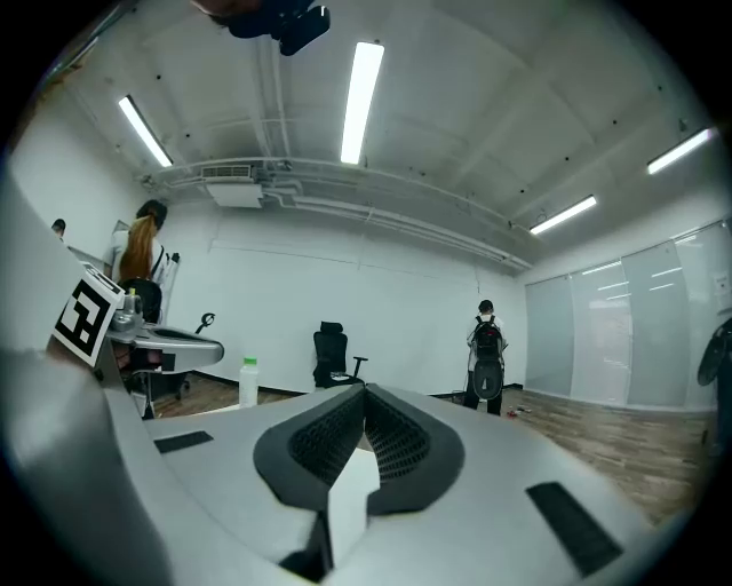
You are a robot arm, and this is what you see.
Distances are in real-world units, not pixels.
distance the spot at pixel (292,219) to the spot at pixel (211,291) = 1.75 meters.
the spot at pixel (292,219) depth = 2.61 meters.
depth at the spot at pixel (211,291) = 2.14 meters.
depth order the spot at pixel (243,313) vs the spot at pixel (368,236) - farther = The spot at pixel (368,236).
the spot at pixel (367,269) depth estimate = 2.77 meters.
